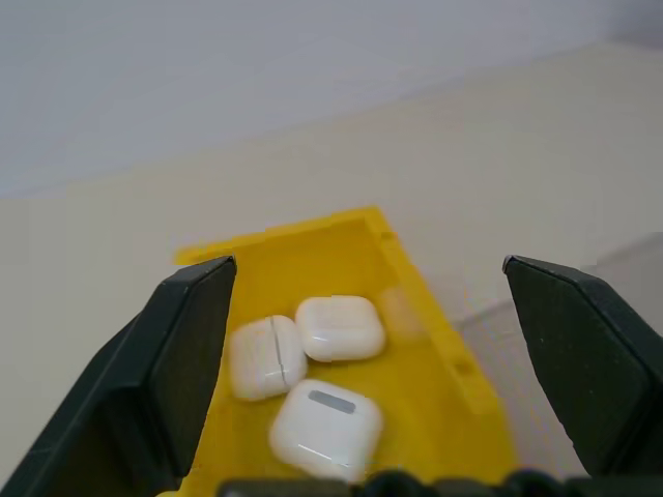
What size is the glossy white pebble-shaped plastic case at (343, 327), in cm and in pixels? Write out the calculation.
True span ≈ 4.6 cm
Opposite edges: (299, 330), (382, 326)
Span in pixels = sqrt((382 - 299)^2 + (330 - 326)^2) = 83 px
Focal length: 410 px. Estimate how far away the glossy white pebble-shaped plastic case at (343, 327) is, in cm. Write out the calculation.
Depth = focal length * true span / span in pixels = 410 * 4.6 / 83 = 22.7 cm
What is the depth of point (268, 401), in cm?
21.9
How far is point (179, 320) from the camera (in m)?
0.068
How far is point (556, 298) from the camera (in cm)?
8.1
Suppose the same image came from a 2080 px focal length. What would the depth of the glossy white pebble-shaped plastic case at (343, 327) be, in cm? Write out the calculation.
Depth = focal length * true span / span in pixels = 2080 * 4.6 / 83 = 115.3 cm
